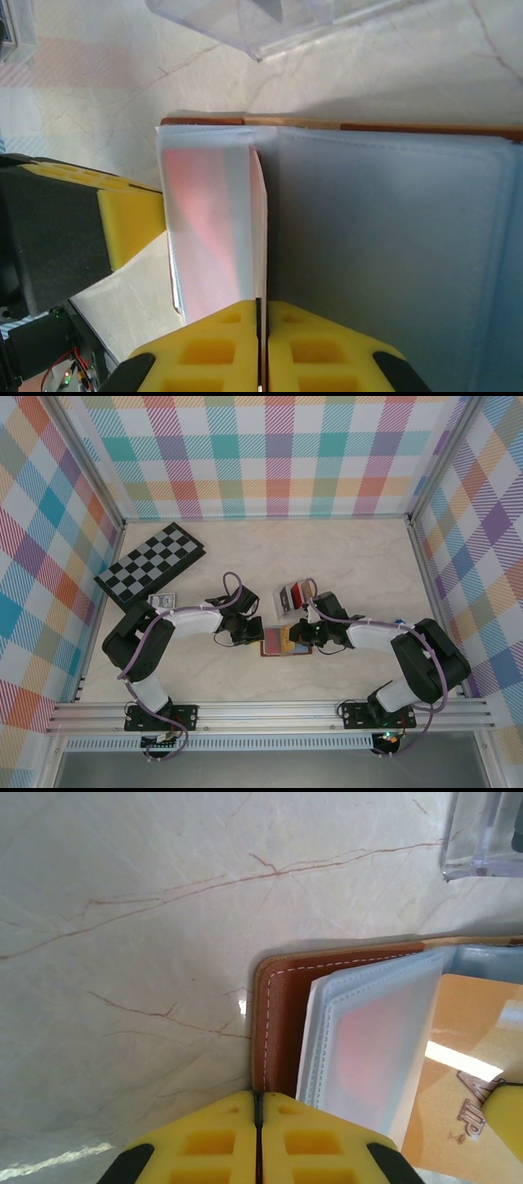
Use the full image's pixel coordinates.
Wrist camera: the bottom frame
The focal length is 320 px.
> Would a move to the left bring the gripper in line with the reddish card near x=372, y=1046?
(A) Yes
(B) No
B
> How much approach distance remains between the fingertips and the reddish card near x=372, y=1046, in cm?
0.9 cm
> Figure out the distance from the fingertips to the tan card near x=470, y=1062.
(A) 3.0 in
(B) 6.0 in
A
